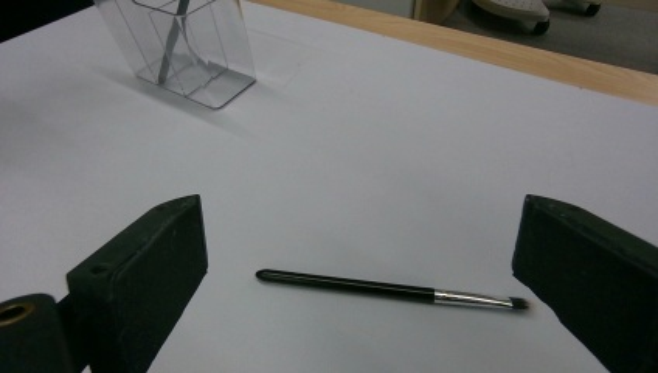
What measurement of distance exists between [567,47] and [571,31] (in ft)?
0.49

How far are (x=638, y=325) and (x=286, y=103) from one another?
0.28 m

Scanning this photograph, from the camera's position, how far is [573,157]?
0.25m

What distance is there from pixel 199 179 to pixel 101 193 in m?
0.07

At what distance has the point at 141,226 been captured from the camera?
0.236 feet

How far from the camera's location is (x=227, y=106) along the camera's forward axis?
31.0 cm

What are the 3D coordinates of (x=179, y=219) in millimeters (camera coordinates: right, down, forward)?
(-34, 7, 77)

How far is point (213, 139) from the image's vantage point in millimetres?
282

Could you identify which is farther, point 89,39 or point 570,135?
point 89,39

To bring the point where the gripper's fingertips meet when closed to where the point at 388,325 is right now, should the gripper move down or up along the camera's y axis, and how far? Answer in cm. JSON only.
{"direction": "down", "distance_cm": 6.6}

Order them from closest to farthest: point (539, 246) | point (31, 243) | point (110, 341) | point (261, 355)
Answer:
point (110, 341) < point (539, 246) < point (261, 355) < point (31, 243)

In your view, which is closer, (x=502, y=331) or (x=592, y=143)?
(x=502, y=331)

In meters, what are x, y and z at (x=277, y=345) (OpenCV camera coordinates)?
(-0.026, 0.083, 0.176)

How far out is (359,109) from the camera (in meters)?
0.30

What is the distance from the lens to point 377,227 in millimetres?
220

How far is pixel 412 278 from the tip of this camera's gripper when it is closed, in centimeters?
10.4

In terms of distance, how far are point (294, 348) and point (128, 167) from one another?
7.68 inches

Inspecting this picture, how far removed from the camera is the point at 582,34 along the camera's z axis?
4.897ft

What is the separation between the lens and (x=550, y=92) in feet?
0.99

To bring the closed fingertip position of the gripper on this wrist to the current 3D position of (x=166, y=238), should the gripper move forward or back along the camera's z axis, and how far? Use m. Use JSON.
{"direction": "back", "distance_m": 0.040}

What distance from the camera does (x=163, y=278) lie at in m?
0.07

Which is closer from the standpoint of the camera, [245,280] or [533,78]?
[245,280]

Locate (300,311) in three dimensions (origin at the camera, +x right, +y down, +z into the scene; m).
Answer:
(-0.015, 0.069, 0.187)

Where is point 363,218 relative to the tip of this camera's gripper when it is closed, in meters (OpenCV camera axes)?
(0.015, 0.012, 0.112)

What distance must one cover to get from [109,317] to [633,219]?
282mm

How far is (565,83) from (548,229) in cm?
34.0

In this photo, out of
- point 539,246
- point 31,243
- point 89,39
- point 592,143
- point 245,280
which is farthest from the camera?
point 89,39
